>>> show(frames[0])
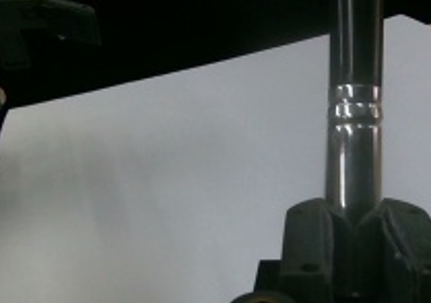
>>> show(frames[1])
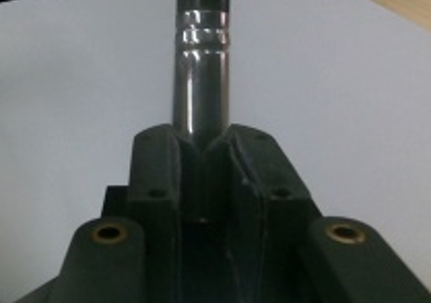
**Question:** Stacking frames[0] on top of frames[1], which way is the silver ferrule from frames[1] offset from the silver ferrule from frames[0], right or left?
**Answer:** left

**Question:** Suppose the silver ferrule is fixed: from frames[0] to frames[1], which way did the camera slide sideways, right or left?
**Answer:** right

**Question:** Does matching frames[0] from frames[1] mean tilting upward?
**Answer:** yes

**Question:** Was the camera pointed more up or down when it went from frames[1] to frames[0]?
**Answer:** up

